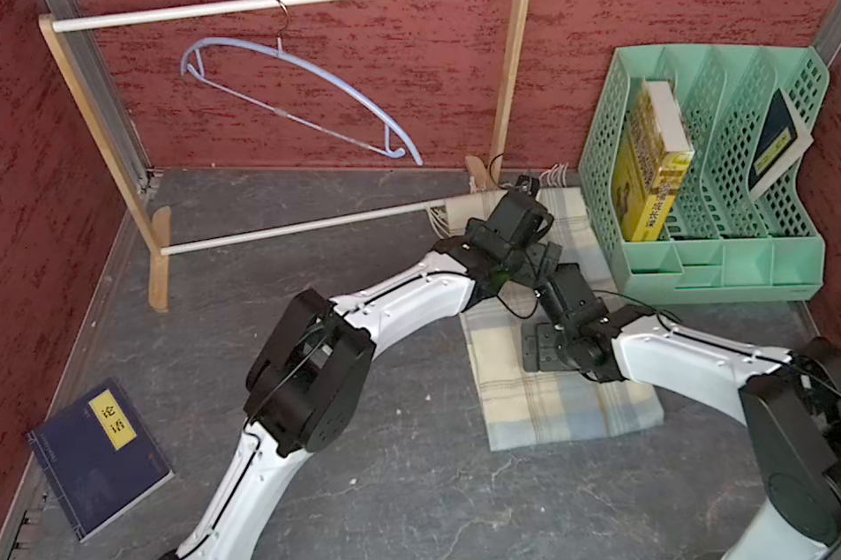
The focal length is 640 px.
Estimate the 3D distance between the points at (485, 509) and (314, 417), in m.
0.387
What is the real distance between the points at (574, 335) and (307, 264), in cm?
52.0
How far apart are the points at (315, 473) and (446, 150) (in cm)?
63.8
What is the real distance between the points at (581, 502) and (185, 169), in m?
0.912
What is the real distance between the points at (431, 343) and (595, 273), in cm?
29.8
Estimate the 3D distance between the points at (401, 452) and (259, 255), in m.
0.427
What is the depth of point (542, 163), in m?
1.242
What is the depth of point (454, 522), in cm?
83.6
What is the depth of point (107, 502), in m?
0.834
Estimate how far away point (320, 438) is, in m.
0.590
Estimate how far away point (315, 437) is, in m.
0.573
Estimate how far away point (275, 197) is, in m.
1.200
